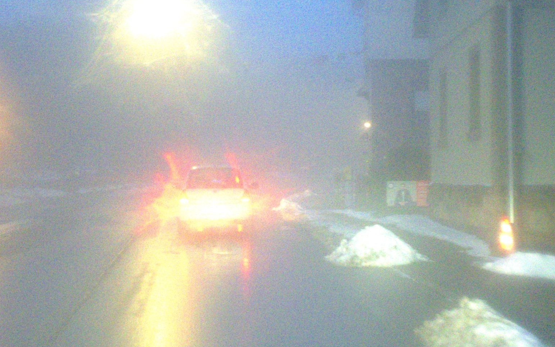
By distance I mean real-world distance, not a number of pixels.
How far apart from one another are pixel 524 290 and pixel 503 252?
3210mm

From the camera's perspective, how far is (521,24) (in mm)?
19250

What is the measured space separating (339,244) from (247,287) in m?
4.19

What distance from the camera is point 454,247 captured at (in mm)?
19769

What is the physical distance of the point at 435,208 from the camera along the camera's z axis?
28453 mm

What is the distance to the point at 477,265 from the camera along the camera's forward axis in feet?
57.7

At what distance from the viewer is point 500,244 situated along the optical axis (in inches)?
684

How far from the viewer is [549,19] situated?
19380 millimetres

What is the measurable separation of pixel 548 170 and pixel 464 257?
6.30 feet

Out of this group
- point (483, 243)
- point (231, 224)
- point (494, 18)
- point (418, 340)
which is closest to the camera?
point (418, 340)

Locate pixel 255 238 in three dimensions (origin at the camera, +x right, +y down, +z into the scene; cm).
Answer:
(-44, 131, 2484)

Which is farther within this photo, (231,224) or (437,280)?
(231,224)

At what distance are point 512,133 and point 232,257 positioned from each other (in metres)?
7.50

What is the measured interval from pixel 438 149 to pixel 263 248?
248 inches

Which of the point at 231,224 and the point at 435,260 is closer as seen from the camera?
the point at 435,260

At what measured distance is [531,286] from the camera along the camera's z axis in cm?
1476

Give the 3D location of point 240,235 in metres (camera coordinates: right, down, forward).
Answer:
(-0.74, 1.23, 24.89)

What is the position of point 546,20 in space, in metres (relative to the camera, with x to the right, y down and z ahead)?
(4.23, -2.39, 19.36)

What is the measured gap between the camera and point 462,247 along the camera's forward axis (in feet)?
64.7

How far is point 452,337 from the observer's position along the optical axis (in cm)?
970

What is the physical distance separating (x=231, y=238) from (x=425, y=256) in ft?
25.7

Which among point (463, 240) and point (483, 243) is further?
point (463, 240)

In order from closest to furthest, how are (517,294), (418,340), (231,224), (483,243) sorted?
(418,340), (517,294), (483,243), (231,224)
